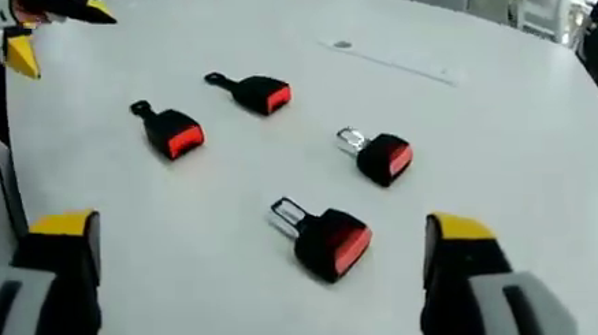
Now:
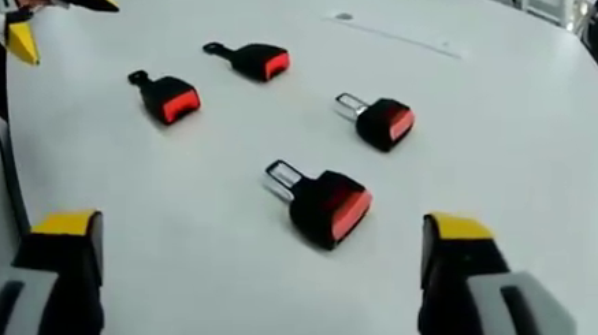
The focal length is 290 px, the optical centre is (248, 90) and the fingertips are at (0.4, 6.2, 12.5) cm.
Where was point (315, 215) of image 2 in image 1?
[318, 251]
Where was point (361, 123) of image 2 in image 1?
[362, 159]
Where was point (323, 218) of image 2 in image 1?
[326, 253]
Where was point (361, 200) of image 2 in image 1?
[363, 237]
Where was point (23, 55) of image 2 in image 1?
[24, 69]
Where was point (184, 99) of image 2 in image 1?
[188, 134]
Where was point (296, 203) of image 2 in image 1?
[301, 239]
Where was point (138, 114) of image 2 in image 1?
[142, 146]
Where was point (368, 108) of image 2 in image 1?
[369, 144]
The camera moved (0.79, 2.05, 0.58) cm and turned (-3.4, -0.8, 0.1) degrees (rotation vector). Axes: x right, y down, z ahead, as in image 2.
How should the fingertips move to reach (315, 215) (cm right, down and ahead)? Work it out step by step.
Match in image 1: (318, 251)
Lens distortion: too large to triangulate
Depth ≈ 17.7 cm
Right of the camera ≈ 4.5 cm
Down from the camera ≈ 8.3 cm
From the fingertips = (right, down, depth) - fingertips = (4.5, 8.3, 17.7) - (0.4, 6.2, 12.5) = (4.1, 2.1, 5.2) cm
Between the fingers? no
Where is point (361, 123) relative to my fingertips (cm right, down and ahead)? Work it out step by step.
Match in image 1: (362, 159)
Lens distortion: too large to triangulate
Depth ≈ 26.2 cm
Right of the camera ≈ 10.9 cm
Down from the camera ≈ 3.2 cm
From the fingertips = (right, down, depth) - fingertips = (10.9, 3.2, 26.2) - (0.4, 6.2, 12.5) = (10.5, -3.0, 13.7) cm
Between the fingers? no
